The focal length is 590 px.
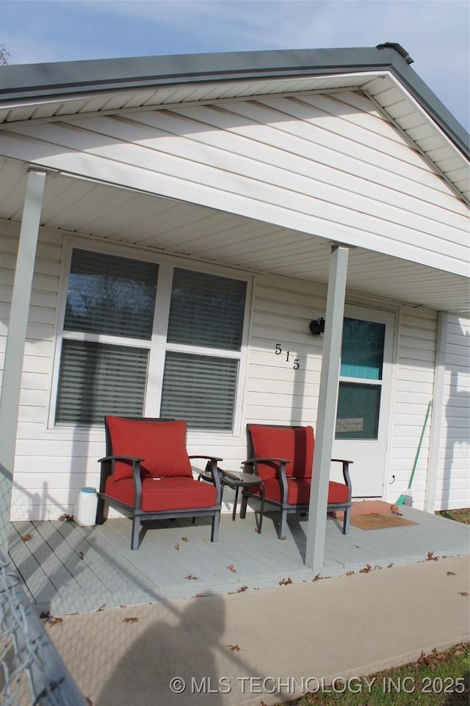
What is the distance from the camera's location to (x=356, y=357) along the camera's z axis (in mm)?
6727

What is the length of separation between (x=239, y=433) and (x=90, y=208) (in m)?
2.64

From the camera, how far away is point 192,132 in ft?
11.6

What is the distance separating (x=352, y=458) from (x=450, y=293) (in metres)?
2.08

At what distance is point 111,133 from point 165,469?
2.59 metres

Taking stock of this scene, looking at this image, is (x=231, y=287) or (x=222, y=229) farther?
(x=231, y=287)

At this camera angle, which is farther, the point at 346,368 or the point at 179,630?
the point at 346,368

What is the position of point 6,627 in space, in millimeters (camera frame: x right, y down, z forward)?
(-515, 620, 1332)

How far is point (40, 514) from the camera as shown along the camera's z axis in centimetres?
462

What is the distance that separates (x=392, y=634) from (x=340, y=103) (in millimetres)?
3503

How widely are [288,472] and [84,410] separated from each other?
6.31 feet

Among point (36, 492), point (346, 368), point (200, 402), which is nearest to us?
point (36, 492)

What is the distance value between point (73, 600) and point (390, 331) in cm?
498

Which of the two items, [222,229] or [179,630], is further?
[222,229]

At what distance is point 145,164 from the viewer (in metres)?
3.38

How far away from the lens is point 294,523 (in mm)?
5301

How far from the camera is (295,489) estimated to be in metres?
4.75

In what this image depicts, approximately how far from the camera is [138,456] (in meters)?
4.59

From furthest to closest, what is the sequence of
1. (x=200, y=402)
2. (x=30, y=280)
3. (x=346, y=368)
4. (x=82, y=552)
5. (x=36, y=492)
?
(x=346, y=368) > (x=200, y=402) > (x=36, y=492) > (x=82, y=552) > (x=30, y=280)

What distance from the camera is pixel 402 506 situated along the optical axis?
271 inches

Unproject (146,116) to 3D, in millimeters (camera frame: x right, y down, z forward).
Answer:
(-508, -1360, 3385)

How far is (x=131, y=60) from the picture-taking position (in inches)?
119

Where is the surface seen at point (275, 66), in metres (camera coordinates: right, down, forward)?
(0.24, -1.72, 3.54)
